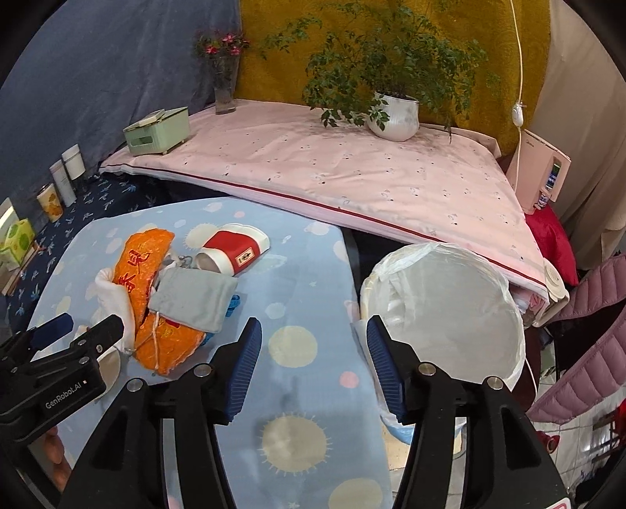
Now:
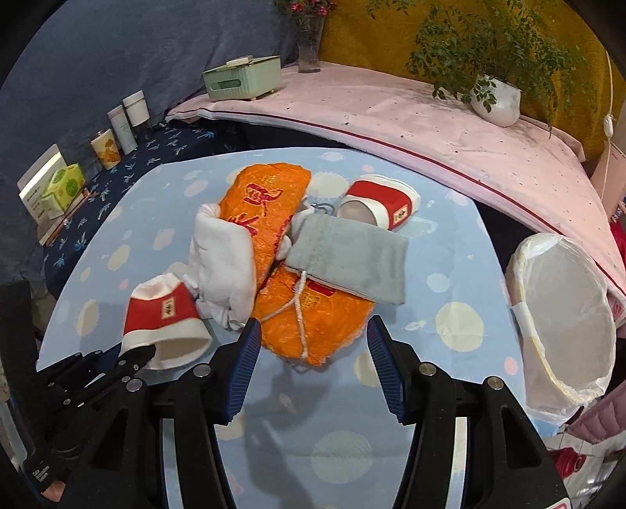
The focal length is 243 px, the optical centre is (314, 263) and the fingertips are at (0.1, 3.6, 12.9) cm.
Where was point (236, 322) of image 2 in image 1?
[127, 349]
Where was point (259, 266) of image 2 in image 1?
[138, 310]
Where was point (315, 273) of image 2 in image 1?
[163, 313]
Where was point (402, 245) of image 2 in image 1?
[229, 285]
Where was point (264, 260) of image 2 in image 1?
[140, 305]
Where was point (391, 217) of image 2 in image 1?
[233, 261]
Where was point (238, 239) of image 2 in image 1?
[118, 294]
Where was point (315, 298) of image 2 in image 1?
[170, 329]
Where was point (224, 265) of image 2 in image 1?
[114, 312]
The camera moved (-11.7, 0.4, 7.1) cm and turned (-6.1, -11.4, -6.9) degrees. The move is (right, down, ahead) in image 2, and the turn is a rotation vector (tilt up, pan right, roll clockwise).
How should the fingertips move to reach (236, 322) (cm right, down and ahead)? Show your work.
Same point in image 1: (127, 349)
Lens distortion: too large to triangulate
Depth by eye ≈ 18.0 cm
Right of the camera ≈ -6.2 cm
Down from the camera ≈ 4.7 cm
From the fingertips = (right, down, depth) - fingertips = (-6.2, 4.7, 18.0) - (0.1, 3.6, 12.9) = (-6.3, 1.1, 5.1) cm
If I closed now, would that point be between the fingertips? no
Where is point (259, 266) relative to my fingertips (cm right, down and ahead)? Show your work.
Same point in image 1: (138, 310)
Lens distortion: too large to triangulate
Depth by eye ≈ 19.5 cm
Right of the camera = (x - centre x) × depth / focal length = (259 - 314) × 19.5 / 243 = -4.4 cm
Down from the camera = (y - centre y) × depth / focal length = (266 - 263) × 19.5 / 243 = 0.2 cm
From the fingertips = (right, down, depth) - fingertips = (-4.4, 0.2, 19.5) - (0.1, 3.6, 12.9) = (-4.5, -3.4, 6.6) cm
If I closed now, would that point be between the fingertips? no
